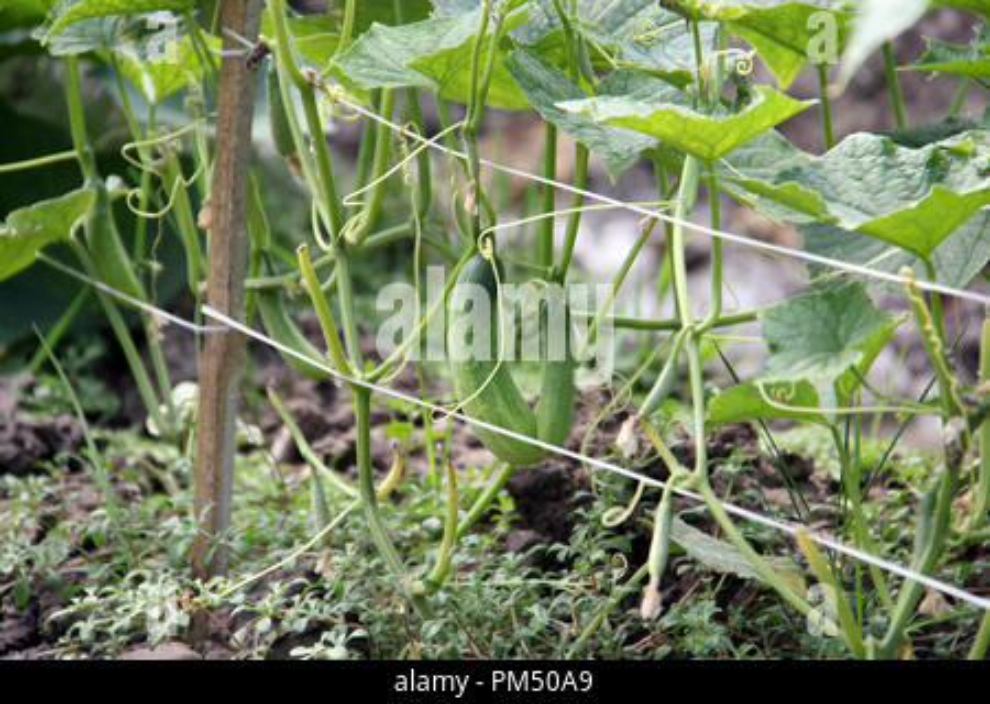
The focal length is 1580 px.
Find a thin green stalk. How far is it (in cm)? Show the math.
Position in the image: (122, 254)
Endpoints: (64, 60), (166, 434)
Apparent span = √((166 - 64)² + (434 - 60)²) = 388 px
Actual span ≈ 29.2 cm
Distance = focal length × actual span / apparent span = 1580 × 29.2 / 388 = 118.9 cm
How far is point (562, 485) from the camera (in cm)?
118.0
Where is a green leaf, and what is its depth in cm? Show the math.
Position in the image: (680, 117)
Endpoints: (559, 104), (808, 106)
Apparent span = √((808 - 559)² + (106 - 104)²) = 249 px
Actual span ≈ 12.9 cm
Distance = focal length × actual span / apparent span = 1580 × 12.9 / 249 = 81.9 cm
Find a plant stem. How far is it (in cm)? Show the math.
Position in the image: (372, 500)
Endpoints: (355, 390), (423, 617)
Apparent span = √((423 - 355)² + (617 - 390)²) = 237 px
Actual span ≈ 14.3 cm
Distance = focal length × actual span / apparent span = 1580 × 14.3 / 237 = 95.3 cm
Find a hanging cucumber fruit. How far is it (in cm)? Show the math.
Position in the image: (496, 377)
Endpoints: (463, 269), (542, 456)
Apparent span = √((542 - 463)² + (456 - 269)²) = 203 px
Actual span ≈ 12.6 cm
Distance = focal length × actual span / apparent span = 1580 × 12.6 / 203 = 98.1 cm
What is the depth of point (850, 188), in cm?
85.0
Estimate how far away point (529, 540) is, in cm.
112.8
